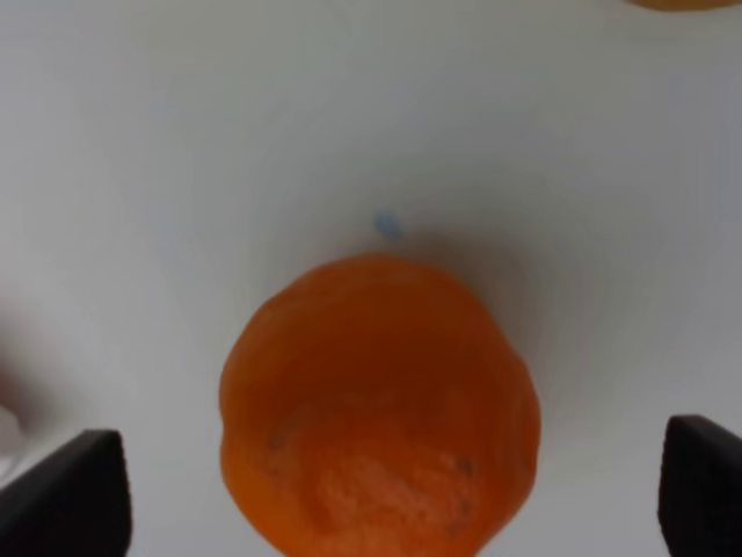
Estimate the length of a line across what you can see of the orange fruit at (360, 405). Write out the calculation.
True size ~ 7.5 cm
Edge pixels: (220, 405), (538, 405)
Size in the image = 538 - 220 = 318 px
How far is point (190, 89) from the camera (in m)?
0.191
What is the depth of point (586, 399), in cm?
19.8
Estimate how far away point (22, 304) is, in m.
0.211
